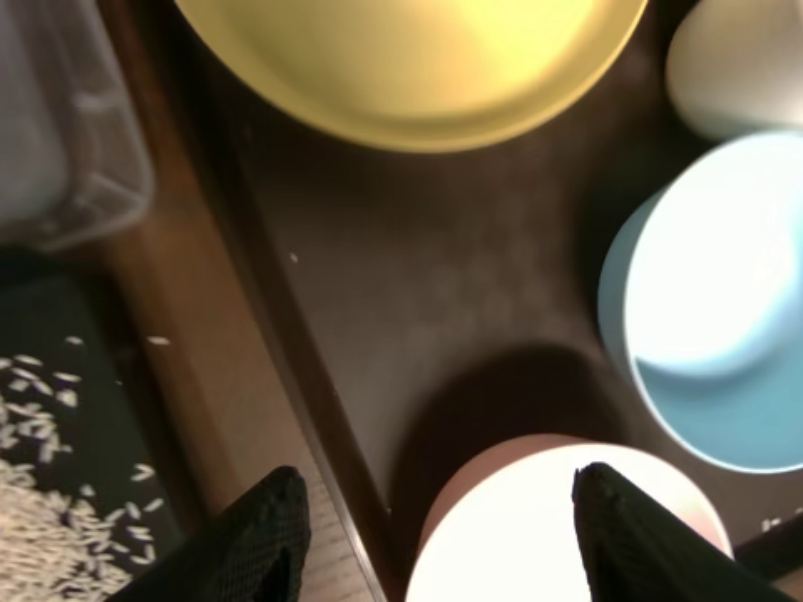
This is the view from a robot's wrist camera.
Lining my fingers up with the black tray seen at (419, 258) takes a sideways move of 0.6 cm to the left.
